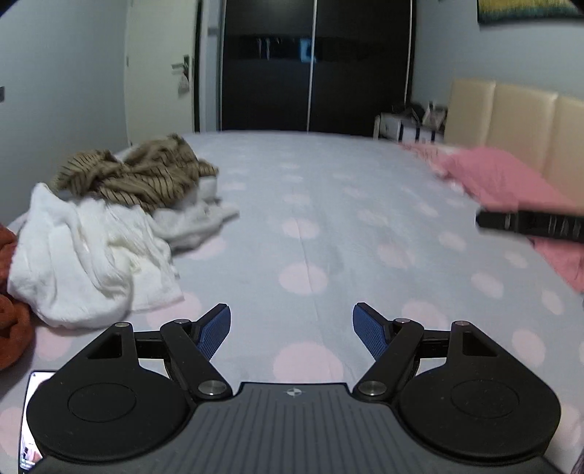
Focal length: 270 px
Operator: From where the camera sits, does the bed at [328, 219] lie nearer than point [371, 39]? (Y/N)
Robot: Y
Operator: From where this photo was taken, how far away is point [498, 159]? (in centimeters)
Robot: Maybe 74.4 centimeters.
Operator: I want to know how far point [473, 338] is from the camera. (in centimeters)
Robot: About 7.7 centimeters.
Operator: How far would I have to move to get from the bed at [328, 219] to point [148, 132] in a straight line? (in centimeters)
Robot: About 230.5 centimeters, straight-line.
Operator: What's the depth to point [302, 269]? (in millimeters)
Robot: About 402 millimeters from the camera.
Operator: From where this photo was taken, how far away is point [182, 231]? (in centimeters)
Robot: Depth: 41.1 centimeters.
